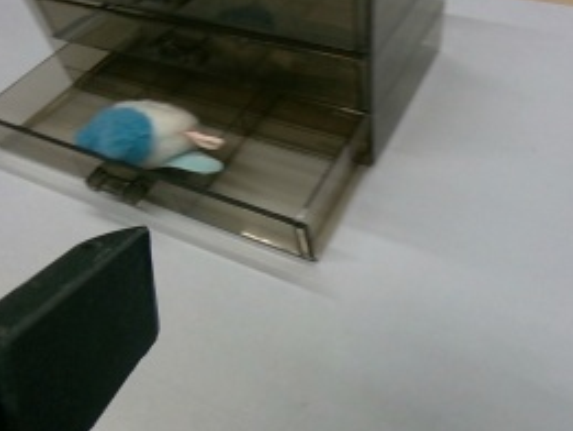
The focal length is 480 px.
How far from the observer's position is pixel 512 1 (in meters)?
0.37

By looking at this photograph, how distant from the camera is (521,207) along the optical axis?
0.24 m

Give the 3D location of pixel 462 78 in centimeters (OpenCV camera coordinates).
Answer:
(12.0, -9.4, 31.2)

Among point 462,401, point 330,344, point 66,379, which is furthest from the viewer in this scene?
point 330,344

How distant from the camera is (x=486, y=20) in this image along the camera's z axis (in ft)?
1.16

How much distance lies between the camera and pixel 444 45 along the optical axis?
33.9cm

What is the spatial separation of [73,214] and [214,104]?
10.9cm

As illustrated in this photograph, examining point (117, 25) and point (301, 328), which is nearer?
point (301, 328)

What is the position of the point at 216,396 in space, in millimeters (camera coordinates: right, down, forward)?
(-28, 73, 199)

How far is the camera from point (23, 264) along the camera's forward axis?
0.26 meters

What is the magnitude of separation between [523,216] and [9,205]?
0.28m

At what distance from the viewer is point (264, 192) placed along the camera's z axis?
0.27 meters

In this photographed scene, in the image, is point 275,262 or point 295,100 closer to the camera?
point 275,262

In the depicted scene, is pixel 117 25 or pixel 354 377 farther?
pixel 117 25

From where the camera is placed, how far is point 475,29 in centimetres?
34.8

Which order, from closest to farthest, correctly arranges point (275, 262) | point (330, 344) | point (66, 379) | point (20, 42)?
point (66, 379), point (330, 344), point (275, 262), point (20, 42)

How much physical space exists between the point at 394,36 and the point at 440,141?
7.2cm

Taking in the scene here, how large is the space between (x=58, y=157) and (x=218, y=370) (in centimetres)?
16.3

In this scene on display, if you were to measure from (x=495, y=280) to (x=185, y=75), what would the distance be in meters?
0.25

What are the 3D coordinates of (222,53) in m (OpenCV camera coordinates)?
(-0.034, -0.088, 0.264)

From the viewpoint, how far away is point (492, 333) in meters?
0.20

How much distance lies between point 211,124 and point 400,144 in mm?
120

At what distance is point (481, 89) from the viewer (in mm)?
302
